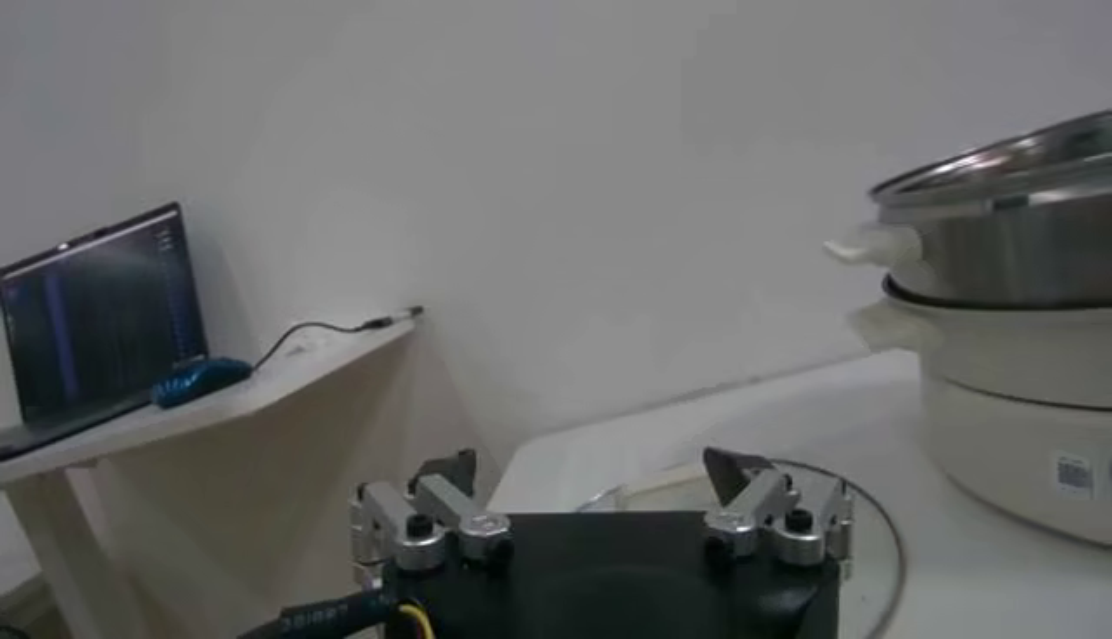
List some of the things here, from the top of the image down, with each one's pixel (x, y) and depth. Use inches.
1. glass pot lid: [1072, 151], 18.0 in
2. metal steamer pot: [1024, 223], 11.3 in
3. white electric cooker: [996, 257], 12.0 in
4. black laptop: [94, 320], 32.6 in
5. blue computer mouse: [188, 382], 22.0 in
6. glass pot lid: [876, 570], 14.2 in

